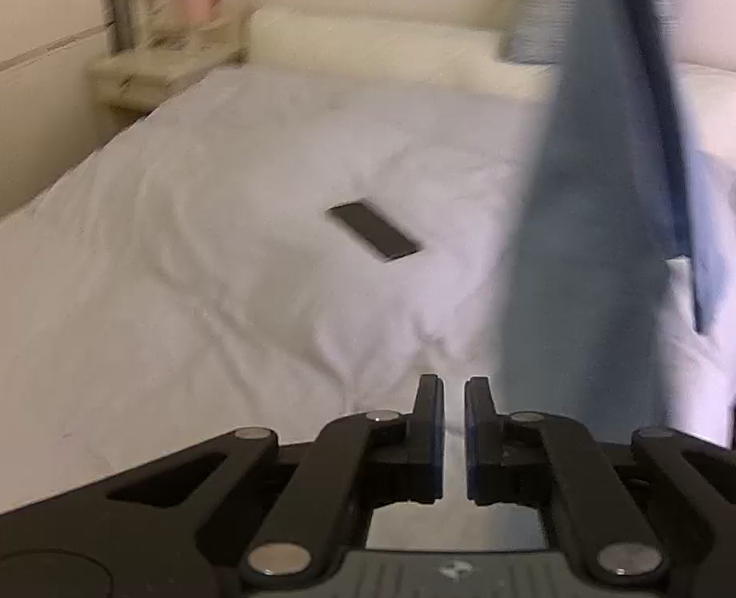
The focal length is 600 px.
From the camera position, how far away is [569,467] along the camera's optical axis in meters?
0.079

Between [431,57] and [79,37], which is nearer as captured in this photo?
[431,57]

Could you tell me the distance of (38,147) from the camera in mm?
1848

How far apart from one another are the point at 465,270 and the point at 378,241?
0.138 metres

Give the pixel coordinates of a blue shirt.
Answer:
[596, 214]

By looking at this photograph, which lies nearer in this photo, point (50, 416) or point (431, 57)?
point (50, 416)

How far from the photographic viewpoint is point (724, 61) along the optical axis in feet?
3.476

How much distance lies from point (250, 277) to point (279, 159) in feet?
0.851

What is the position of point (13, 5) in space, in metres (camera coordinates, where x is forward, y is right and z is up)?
(1.580, -1.266, 0.946)

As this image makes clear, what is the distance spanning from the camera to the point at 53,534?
6.2 centimetres

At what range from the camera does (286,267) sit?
0.888 m

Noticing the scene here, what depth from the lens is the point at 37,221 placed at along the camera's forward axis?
115.7cm

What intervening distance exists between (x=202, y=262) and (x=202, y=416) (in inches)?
11.68

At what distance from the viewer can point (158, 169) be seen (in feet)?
3.780

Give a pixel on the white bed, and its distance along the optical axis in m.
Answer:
(148,294), 0.930 m

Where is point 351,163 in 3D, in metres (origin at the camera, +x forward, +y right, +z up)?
(1.039, -0.032, 0.240)

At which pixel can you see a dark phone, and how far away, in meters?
[372, 230], 0.911 meters

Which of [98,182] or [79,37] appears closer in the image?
[98,182]

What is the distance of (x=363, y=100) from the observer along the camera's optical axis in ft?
4.019

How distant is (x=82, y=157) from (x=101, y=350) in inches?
57.84
